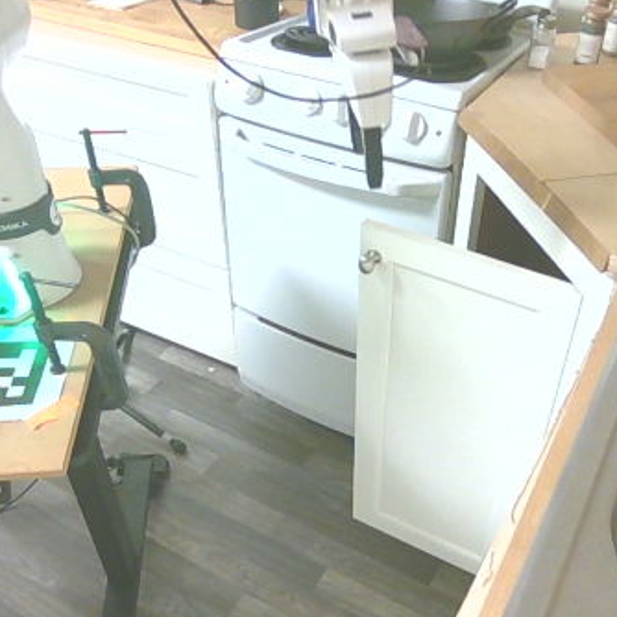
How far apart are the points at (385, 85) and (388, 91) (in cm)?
0.7
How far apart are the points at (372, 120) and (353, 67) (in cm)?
6.0
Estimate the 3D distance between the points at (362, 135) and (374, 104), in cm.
6.7
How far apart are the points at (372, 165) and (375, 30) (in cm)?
17.0
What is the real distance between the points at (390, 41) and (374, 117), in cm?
7.9
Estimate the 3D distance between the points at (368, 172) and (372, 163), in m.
0.014
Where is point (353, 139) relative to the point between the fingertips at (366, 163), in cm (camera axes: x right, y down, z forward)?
-1.7, -3.5, 2.0
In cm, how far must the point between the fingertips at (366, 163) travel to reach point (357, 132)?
4.7
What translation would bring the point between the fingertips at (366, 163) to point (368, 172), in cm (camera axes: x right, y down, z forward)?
0.3, 2.0, -4.8
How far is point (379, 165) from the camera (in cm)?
87.7
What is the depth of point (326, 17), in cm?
77.7
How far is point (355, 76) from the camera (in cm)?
76.2
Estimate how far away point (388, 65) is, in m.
0.763
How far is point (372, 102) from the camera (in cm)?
77.7
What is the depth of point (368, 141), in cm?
84.8
